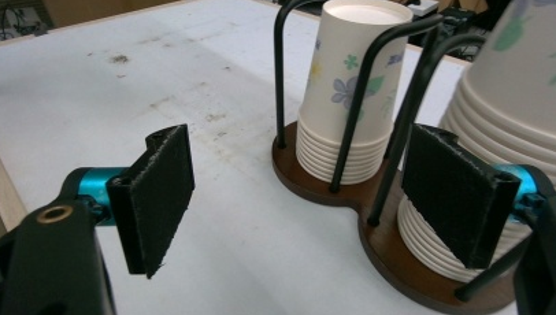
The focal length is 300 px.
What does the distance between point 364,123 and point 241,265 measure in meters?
0.123

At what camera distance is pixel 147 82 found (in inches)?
14.56

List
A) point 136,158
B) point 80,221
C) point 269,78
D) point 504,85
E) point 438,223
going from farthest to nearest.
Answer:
point 269,78
point 136,158
point 504,85
point 438,223
point 80,221

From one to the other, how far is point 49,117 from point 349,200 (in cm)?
32.1

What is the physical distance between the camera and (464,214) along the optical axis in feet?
0.252

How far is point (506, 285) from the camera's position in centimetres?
17.5

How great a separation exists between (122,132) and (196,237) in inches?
6.12

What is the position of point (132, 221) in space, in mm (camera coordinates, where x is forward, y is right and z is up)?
(69, -34, -15)

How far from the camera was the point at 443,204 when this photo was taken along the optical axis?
8.6 cm

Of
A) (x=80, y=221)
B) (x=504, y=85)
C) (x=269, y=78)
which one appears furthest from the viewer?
(x=269, y=78)

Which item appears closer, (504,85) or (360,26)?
(504,85)

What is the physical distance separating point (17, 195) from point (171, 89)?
187 mm

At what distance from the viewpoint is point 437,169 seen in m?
0.089

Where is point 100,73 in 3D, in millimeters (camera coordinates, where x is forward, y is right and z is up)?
(389, -235, 112)

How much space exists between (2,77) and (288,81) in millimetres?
369

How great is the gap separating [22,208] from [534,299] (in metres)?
0.297

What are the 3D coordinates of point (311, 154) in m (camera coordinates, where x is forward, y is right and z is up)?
(0.228, 0.026, 0.003)

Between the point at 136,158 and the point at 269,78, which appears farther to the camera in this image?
the point at 269,78

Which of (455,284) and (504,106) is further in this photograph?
(455,284)

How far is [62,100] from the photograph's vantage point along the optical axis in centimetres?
33.7

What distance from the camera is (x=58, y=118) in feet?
1.020

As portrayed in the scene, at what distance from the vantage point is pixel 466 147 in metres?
0.133

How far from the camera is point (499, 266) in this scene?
0.144 meters
